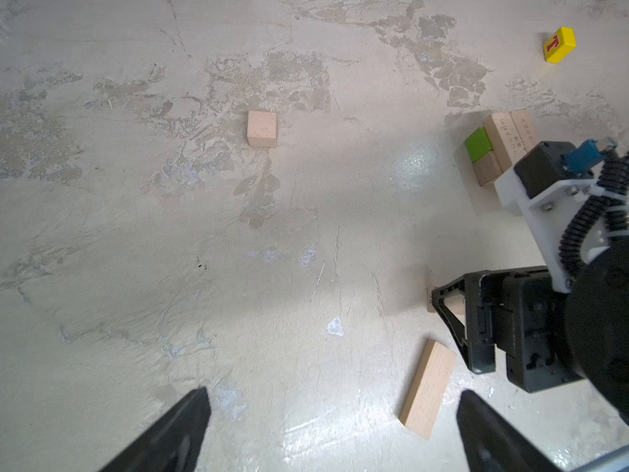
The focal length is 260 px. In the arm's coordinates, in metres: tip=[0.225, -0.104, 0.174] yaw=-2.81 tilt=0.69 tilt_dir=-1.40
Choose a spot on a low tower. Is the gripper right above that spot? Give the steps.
Low tower: pixel (506, 135)
Going straight down, the gripper lands at: (308, 323)
Gap right in the image ≈ 0.212 m
Gap up in the image ≈ 0.183 m
Image right, in the arm's axes = (cos(yaw), sin(yaw)) = (cos(-2.81), sin(-2.81)) = (-0.946, -0.326)
Image up, in the arm's axes = (-sin(yaw), cos(yaw)) = (0.326, -0.946)
Move = gap right * image right + gap up * image up = 0.212 * (-0.946, -0.326) + 0.183 * (0.326, -0.946) = (-0.141, -0.242) m
Target = tip + move = (0.225, -0.104) + (-0.141, -0.242) = (0.084, -0.346) m
Distance to move = sqrt((-0.141)^2 + (-0.242)^2) = 0.280 m
Lined up (within 0.02 m)? 0.280 >= 0.02, so no
